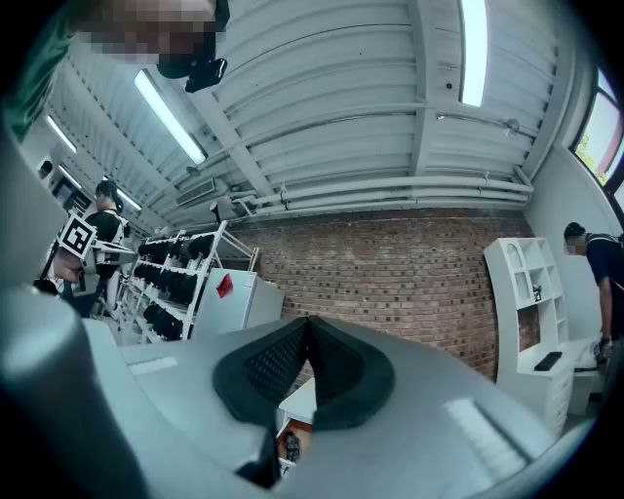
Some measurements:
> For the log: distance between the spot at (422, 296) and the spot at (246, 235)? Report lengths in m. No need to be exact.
2.27 metres
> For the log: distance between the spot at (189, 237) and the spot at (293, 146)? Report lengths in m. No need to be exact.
1.58 metres
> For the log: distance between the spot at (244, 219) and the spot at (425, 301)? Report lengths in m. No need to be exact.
2.58 metres
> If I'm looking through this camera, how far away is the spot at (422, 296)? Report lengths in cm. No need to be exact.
107 centimetres
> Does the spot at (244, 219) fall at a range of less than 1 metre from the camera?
No
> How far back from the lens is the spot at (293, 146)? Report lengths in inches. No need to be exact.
57 inches
